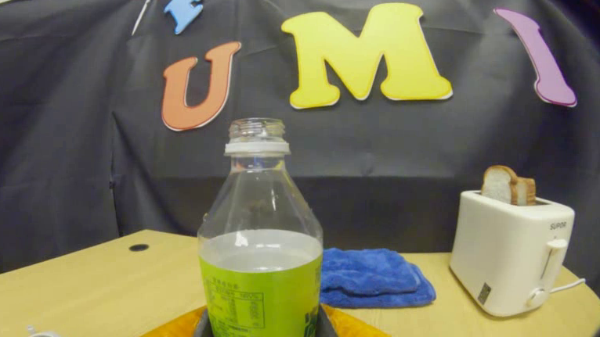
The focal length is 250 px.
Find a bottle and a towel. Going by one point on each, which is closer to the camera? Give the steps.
Bottle: pixel (261, 231), depth: about 10.4 cm
Towel: pixel (372, 280), depth: about 32.0 cm
Depths: 10.4 < 32.0
Closer: bottle
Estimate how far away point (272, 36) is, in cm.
55.8
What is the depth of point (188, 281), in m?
0.423
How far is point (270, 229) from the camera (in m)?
0.105
